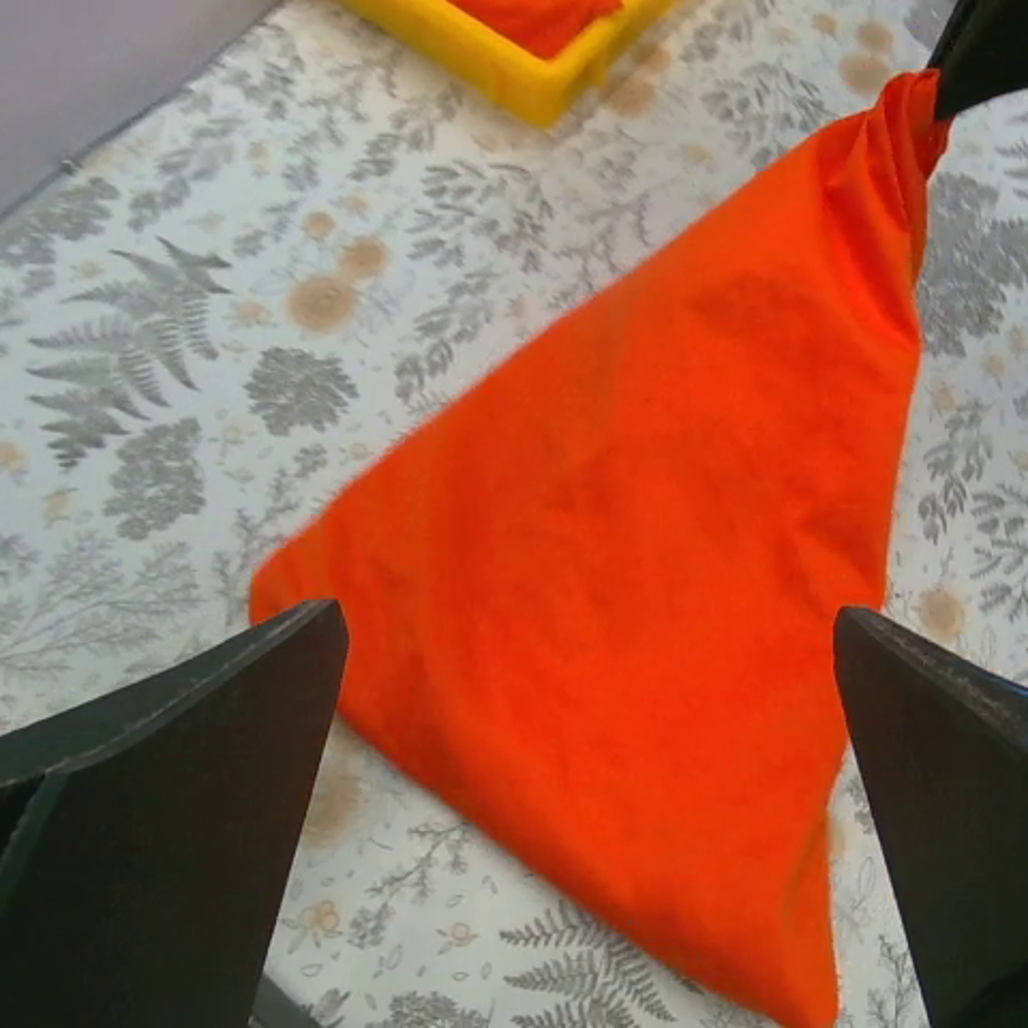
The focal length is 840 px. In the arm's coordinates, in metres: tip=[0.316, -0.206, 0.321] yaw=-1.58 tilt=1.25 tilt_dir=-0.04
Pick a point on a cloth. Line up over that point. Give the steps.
Cloth: at (594, 572)
Where the gripper would land: (531, 763)
Gap right in the picture ≈ 0.029 m
Gap up in the picture ≈ 0.094 m
Picture right, in the arm's axes = (cos(yaw), sin(yaw)) = (cos(-1.58), sin(-1.58)) = (-0.009, -1.000)
Picture up, in the arm's axes = (-sin(yaw), cos(yaw)) = (1.000, -0.009)
Move = gap right × picture right + gap up × picture up = 0.029 × (-0.009, -1.000) + 0.094 × (1.000, -0.009) = (0.094, -0.030) m
New position = tip + move = (0.316, -0.206) + (0.094, -0.030) = (0.410, -0.236) m
Distance to move = √(0.094² + (-0.030)²) = 0.099 m
Lined up already (within 0.02 m)? 0.099 ≥ 0.02, so no
